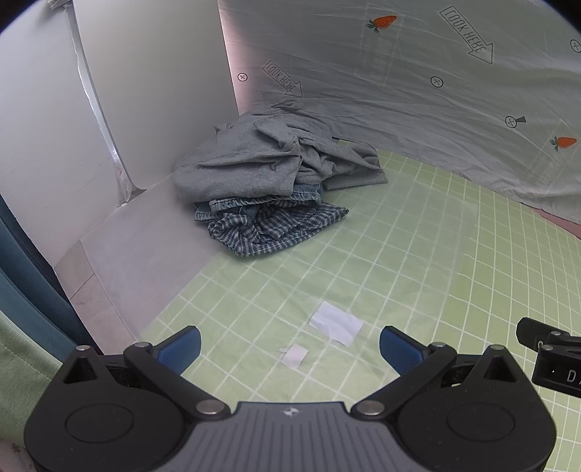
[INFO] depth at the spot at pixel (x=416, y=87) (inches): 18.9
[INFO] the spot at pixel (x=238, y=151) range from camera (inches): 16.6
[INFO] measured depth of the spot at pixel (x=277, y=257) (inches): 15.5
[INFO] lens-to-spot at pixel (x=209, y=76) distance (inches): 22.5
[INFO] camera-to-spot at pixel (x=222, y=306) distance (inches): 13.5
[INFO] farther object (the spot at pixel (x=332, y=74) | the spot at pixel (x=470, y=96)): spot at pixel (x=332, y=74)
